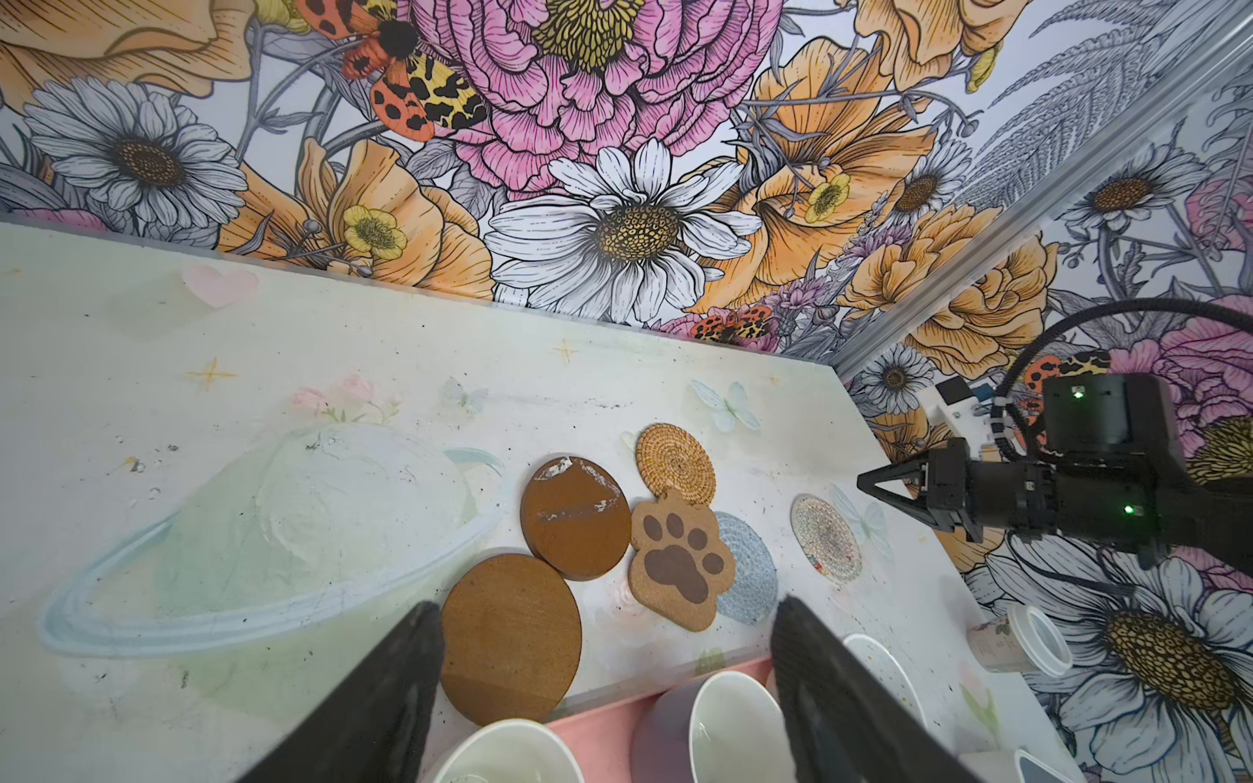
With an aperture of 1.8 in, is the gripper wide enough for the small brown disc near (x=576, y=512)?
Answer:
nope
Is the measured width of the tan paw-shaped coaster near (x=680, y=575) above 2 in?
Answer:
yep
